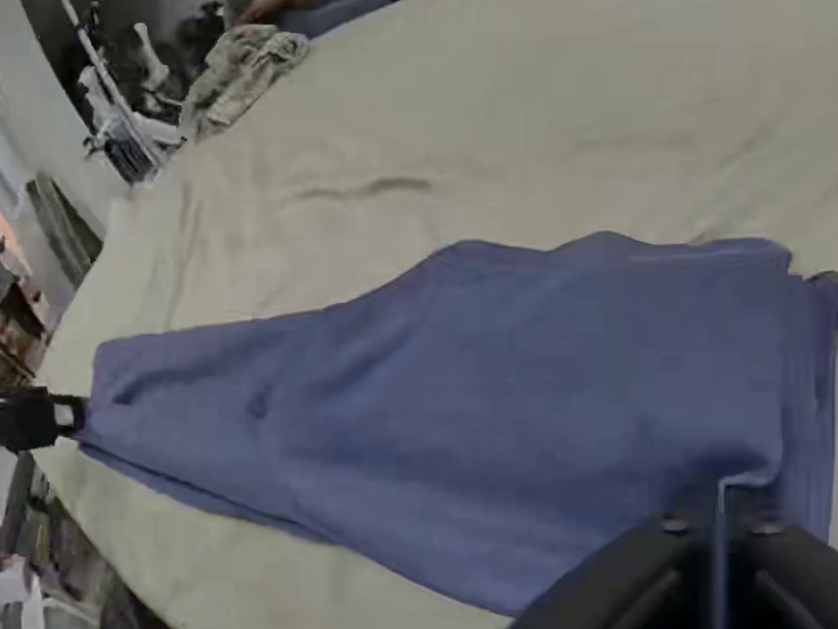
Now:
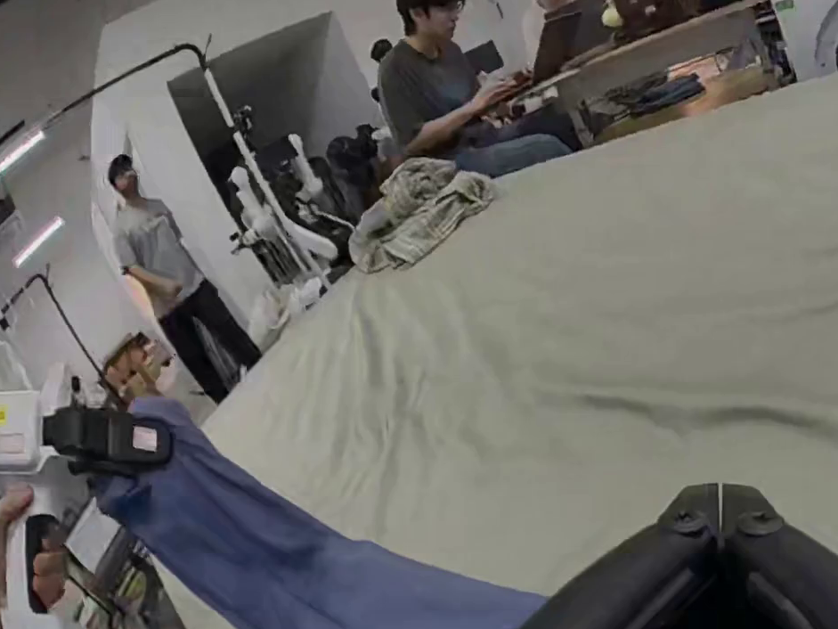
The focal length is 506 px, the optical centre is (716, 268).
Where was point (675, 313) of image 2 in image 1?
[387, 121]
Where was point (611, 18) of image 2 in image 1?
out of view
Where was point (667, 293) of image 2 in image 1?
[389, 107]
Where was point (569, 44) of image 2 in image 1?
out of view
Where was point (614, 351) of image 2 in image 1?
[338, 157]
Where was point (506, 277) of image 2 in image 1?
[291, 118]
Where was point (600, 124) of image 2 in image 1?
out of view
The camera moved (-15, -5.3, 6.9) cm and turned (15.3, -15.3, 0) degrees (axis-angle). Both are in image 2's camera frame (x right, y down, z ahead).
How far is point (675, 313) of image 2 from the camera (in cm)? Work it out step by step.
In image 1: (387, 121)
Lens distortion: too large to triangulate
Depth ≈ 40.0 cm
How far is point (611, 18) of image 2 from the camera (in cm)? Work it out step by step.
In image 1: out of view, so can't triangulate
Depth ≈ 135.8 cm
